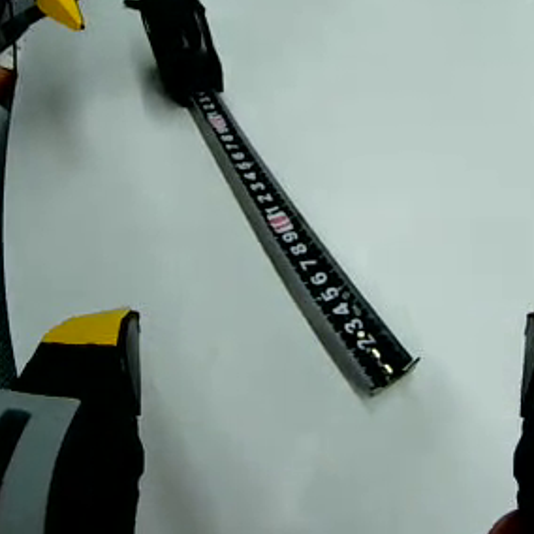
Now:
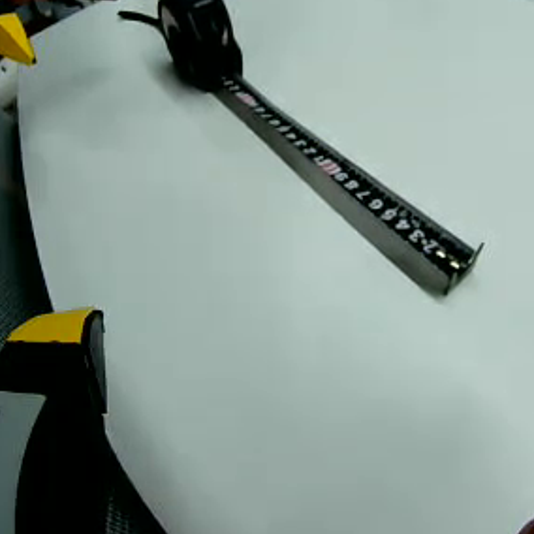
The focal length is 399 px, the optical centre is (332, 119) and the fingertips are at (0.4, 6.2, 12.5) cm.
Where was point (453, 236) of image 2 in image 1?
[393, 336]
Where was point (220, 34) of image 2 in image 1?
[197, 46]
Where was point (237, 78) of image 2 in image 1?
[215, 94]
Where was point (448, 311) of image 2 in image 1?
[372, 417]
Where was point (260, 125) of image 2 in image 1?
[223, 156]
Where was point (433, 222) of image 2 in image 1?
[375, 314]
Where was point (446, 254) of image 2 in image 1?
[381, 354]
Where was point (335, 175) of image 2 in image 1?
[283, 235]
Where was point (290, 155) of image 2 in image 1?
[245, 199]
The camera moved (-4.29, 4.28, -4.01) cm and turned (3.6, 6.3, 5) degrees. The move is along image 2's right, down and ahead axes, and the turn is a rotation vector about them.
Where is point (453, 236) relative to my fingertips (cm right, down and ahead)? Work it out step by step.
Same point in image 1: (393, 336)
Lens distortion: too large to triangulate
Estimated depth ≈ 19.3 cm
Right of the camera ≈ 6.2 cm
Down from the camera ≈ 6.0 cm
From the fingertips = (right, down, depth) - fingertips = (6.2, 6.0, 19.3) - (0.4, 6.2, 12.5) = (5.8, -0.2, 6.8) cm
If I closed now, would that point be between the fingertips? no
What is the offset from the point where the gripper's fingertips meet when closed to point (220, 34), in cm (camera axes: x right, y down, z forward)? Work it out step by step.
Same point in image 1: (197, 46)
Lens distortion: small
Without the rotation = (197, 46) rotated by (-3.6, -6.3, -5) degrees = (142, 83)
Disparity in x = 142 - 220 = -78 px
Pixels from centre = 142 - 332 = -190 px
Depth = (focal length × move right - pixels from centre × move ahead) / disparity = (399 × (-4.29) - (-190) × (-4.01)) / (-78) = (-1711.71 - 761.9) / (-78) = -2473.61 / (-78) = 31.7 cm
Right of the camera ≈ -9.3 cm
Down from the camera ≈ -7.0 cm
From the fingertips = (right, down, depth) - fingertips = (-9.3, -7.0, 31.7) - (0.4, 6.2, 12.5) = (-9.7, -13.2, 19.2) cm
If I closed now, would that point be between the fingertips? no
